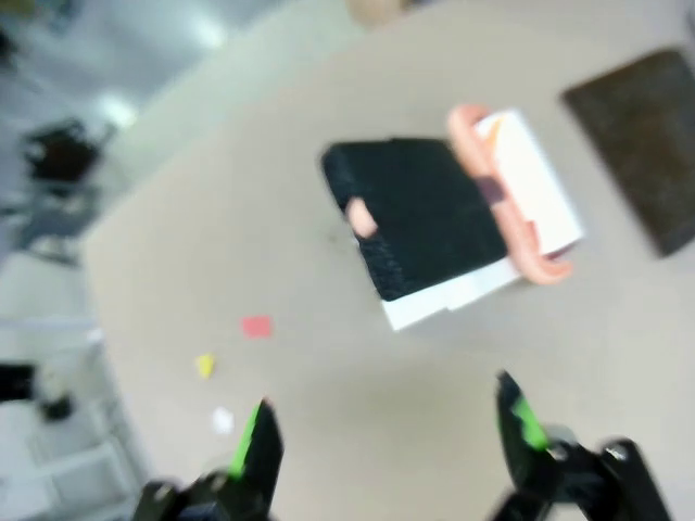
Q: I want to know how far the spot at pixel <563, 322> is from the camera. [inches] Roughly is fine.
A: 11 inches.
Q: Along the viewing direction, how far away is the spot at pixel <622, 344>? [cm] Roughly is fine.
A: 27 centimetres.
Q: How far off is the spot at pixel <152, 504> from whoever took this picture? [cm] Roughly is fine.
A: 7 centimetres.
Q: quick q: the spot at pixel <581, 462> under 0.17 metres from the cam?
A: Yes.
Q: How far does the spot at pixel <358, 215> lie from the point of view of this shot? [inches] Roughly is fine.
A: 7 inches.
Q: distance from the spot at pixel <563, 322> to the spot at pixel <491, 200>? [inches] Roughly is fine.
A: 5 inches.
